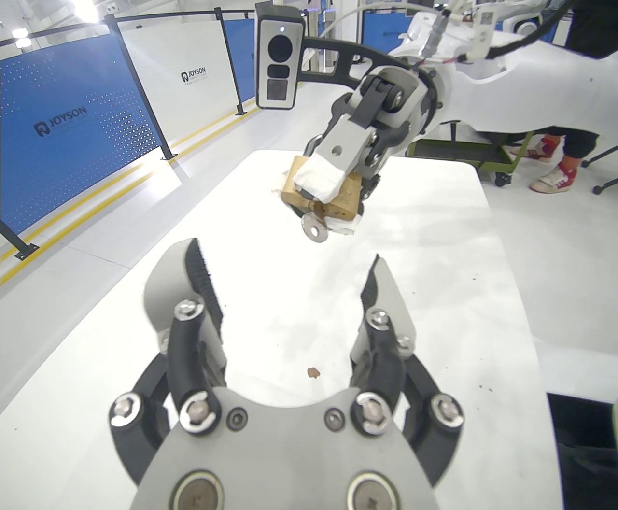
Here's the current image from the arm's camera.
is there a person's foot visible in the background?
yes, in red and white shoes
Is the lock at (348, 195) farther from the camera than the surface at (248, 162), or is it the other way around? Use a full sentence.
Of the lock at (348, 195) and the surface at (248, 162), the one with the larger depth is the surface at (248, 162).
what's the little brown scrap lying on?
the white table
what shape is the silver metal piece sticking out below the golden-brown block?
its end is a round, flat disc.
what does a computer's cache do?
it keeps often-used data close at hand so it can be fetched faster.
